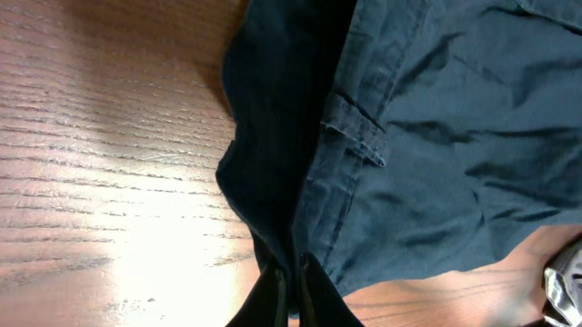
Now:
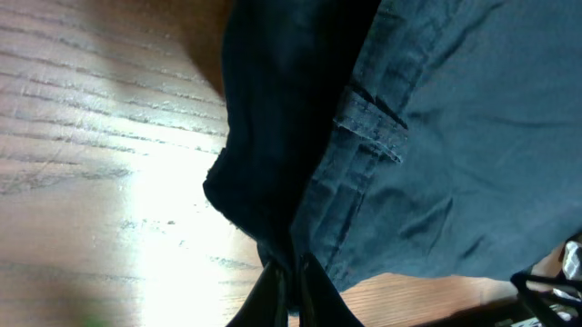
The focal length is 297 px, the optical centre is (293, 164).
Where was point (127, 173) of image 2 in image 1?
[109, 260]
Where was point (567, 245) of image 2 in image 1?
[546, 272]
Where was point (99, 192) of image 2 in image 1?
[82, 280]
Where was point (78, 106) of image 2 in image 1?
[64, 210]
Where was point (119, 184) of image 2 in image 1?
[101, 271]
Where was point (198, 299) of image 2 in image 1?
out of view
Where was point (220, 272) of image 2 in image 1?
out of view
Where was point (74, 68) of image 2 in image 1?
[61, 181]
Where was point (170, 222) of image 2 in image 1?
[150, 300]
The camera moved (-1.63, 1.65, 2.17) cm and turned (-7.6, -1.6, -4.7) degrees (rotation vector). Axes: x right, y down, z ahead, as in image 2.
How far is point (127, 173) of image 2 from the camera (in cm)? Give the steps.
In image 1: (109, 260)
Lens distortion: small
Without the rotation = (109, 260) rotated by (7.6, 1.6, 4.7) degrees = (120, 203)
Shift in y = 203 − 173 = 30 px
Pixels from centre = 203 − 164 = 39 px
Depth = (focal length × move down − pixels from centre × move ahead) ÷ shift = (297 × 1.65 − 39 × 2.17) ÷ 30 = (490.05 − 84.63) ÷ 30 = 405.42 ÷ 30 = 13.5 cm
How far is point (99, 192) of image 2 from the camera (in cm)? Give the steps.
In image 1: (82, 280)
Lens distortion: small
Without the rotation = (82, 280) rotated by (7.6, 1.6, 4.7) degrees = (95, 219)
Shift in y = 219 − 192 = 27 px
Pixels from centre = 219 − 164 = 55 px
Depth = (focal length × move down − pixels from centre × move ahead) ÷ shift = (297 × 1.65 − 55 × 2.17) ÷ 27 = (490.05 − 119.35) ÷ 27 = 370.7 ÷ 27 = 13.7 cm
